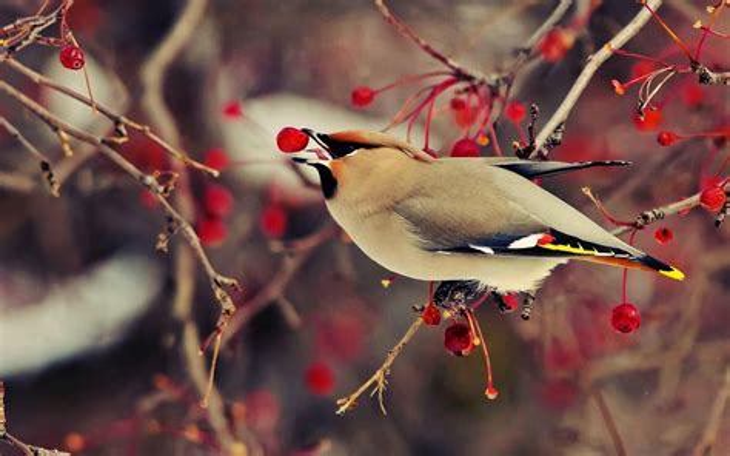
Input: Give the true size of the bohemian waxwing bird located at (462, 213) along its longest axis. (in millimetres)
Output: Probably 175 millimetres.
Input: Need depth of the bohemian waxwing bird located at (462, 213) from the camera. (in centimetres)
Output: Estimated at 71.1 centimetres.
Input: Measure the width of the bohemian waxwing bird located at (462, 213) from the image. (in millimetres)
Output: It's about 55 millimetres across.
